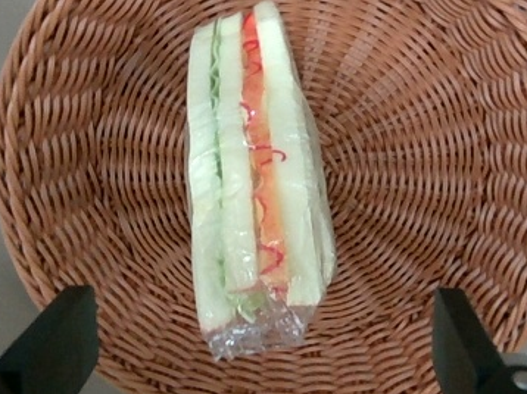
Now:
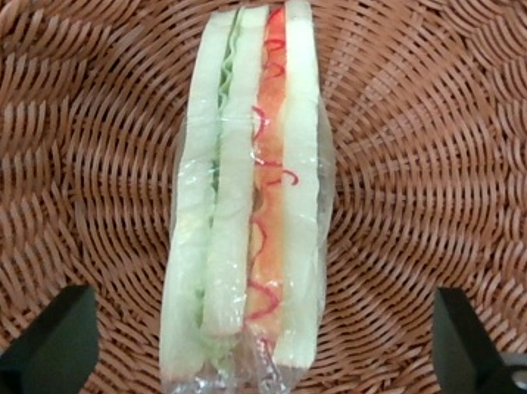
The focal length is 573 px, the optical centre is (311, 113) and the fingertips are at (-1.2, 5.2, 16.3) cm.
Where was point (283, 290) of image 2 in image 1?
[284, 246]
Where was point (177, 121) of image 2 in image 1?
[185, 126]
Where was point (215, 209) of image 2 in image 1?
[222, 192]
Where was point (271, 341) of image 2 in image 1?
[281, 288]
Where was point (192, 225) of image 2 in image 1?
[205, 209]
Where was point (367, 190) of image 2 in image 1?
[359, 153]
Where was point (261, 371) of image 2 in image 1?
[276, 312]
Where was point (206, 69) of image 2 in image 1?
[197, 78]
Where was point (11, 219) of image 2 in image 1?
[67, 234]
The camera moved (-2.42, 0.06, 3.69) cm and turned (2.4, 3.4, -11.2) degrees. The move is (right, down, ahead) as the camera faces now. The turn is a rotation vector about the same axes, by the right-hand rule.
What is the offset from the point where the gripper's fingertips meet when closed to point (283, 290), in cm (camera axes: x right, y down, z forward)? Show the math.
In image 1: (284, 246)
Lens distortion: small
With the camera's turn undone = (284, 246) rotated by (-2.4, -3.4, 11.2) degrees = (221, 261)
Parallax in x = 221 - 283 = -62 px
Pixels from centre = 221 - 311 = -90 px
Depth = (focal length × move right - pixels from centre × move ahead) / parallax = (573 × (-2.42) - (-90) × 3.69) / (-62) = (-1386.66 - (-332.1)) / (-62) = -1054.56 / (-62) = 17.0 cm
Right of the camera = (x - centre x) × depth / focal length = (283 - 311) × 17.0 / 573 = -0.8 cm
Down from the camera = (y - centre y) × depth / focal length = (290 - 113) × 17.0 / 573 = 5.3 cm
Offset = (right, down, depth) - fingertips = (-0.8, 5.3, 17.0) - (-1.2, 5.2, 16.3) = (0.4, 0.1, 0.7) cm
Between the fingers? maybe
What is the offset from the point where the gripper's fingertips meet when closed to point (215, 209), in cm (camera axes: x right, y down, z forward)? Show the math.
In image 1: (222, 192)
Lens distortion: small
With the camera's turn undone = (222, 192) rotated by (-2.4, -3.4, 11.2) degrees = (170, 195)
Parallax in x = 170 - 215 = -45 px
Pixels from centre = 170 - 311 = -141 px
Depth = (focal length × move right - pixels from centre × move ahead) / parallax = (573 × (-2.42) - (-141) × 3.69) / (-45) = (-1386.66 - (-520.29)) / (-45) = -866.37 / (-45) = 19.3 cm
Right of the camera = (x - centre x) × depth / focal length = (215 - 311) × 19.3 / 573 = -3.2 cm
Down from the camera = (y - centre y) × depth / focal length = (209 - 113) × 19.3 / 573 = 3.2 cm
Offset = (right, down, depth) - fingertips = (-3.2, 3.2, 19.3) - (-1.2, 5.2, 16.3) = (-2.0, -2.0, 3.0) cm
Between the fingers? no
